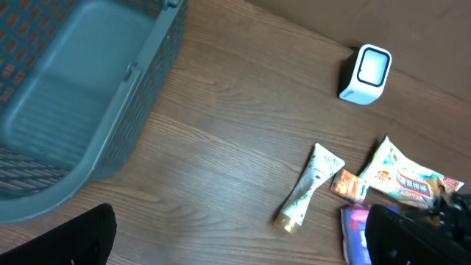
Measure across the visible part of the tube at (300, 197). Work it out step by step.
True size ~ 20.7 cm
Opposite edges: (279, 228), (331, 152)
Size in the image = sqrt((331 - 279)**2 + (228 - 152)**2) = 92 px
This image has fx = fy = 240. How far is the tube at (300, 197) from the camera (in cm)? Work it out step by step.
Distance from the camera = focal length * true size / size in the image = 240 * 20.7 / 92 = 54.0 cm
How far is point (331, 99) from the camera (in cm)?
61.7
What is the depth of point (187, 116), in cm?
52.9
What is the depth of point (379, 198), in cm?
57.9
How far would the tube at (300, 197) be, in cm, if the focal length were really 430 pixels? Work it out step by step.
Distance from the camera = focal length * true size / size in the image = 430 * 20.7 / 92 = 96.8 cm
